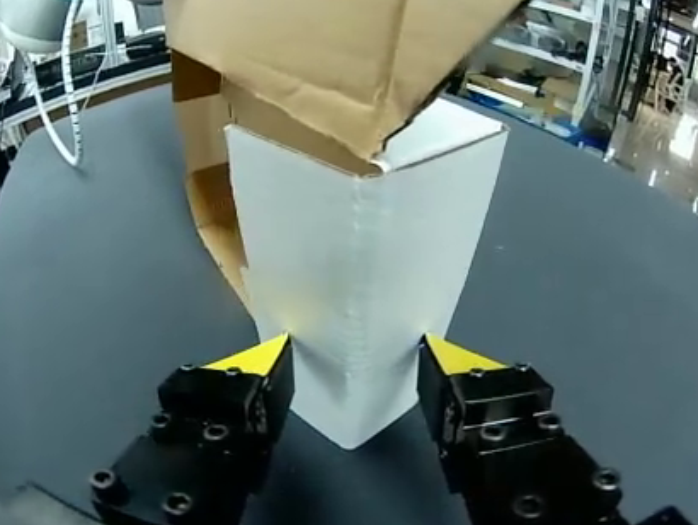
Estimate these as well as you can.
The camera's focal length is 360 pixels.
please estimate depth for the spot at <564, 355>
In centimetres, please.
17.9 centimetres.
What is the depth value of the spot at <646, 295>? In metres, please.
0.209 metres.
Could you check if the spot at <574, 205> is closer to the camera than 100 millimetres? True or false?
False.
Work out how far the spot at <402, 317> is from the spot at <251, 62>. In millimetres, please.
77 millimetres.
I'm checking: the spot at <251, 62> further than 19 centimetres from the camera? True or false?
False.
